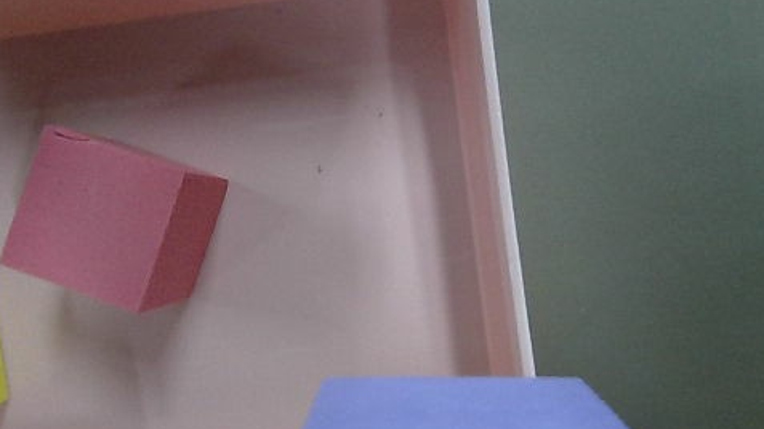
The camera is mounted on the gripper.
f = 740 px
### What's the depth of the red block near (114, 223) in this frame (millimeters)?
300 mm.

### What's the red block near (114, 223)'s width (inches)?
3.2 in.

